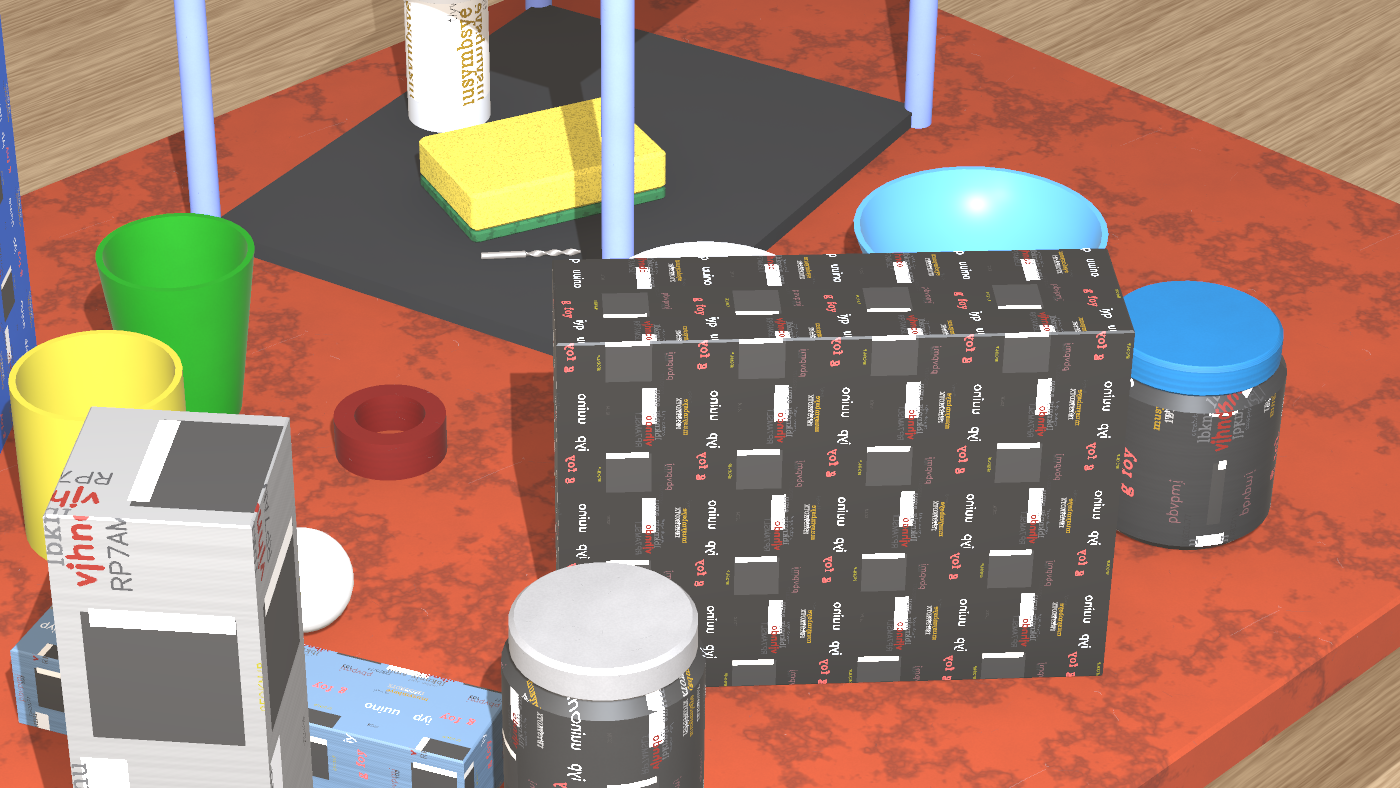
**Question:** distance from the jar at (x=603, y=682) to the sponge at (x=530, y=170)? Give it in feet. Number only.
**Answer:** 1.7

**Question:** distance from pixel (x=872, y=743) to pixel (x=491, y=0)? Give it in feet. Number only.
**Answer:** 8.4

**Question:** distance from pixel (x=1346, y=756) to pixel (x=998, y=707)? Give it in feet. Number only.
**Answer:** 4.5

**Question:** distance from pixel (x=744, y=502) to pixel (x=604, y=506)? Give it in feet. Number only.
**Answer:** 0.2

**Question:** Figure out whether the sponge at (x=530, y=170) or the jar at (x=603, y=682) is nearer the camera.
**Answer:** jar

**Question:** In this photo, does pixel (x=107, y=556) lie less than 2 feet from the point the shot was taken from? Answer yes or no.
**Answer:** no

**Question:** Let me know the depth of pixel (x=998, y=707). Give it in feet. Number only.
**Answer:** 4.5

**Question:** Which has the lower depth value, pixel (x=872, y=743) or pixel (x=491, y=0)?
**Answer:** pixel (x=872, y=743)

